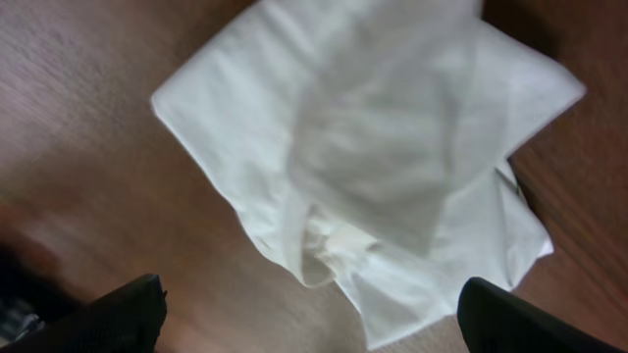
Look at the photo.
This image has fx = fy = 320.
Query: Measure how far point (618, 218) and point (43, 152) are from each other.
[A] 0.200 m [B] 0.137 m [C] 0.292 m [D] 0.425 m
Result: [D] 0.425 m
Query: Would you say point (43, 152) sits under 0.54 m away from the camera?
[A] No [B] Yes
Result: [B] Yes
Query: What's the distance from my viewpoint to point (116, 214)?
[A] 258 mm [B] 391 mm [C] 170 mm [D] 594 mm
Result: [A] 258 mm
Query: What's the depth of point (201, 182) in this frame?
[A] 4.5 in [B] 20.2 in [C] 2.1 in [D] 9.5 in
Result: [D] 9.5 in
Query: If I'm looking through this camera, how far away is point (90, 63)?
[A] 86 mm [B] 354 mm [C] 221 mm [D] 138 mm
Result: [C] 221 mm
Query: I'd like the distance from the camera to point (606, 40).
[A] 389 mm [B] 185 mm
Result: [B] 185 mm
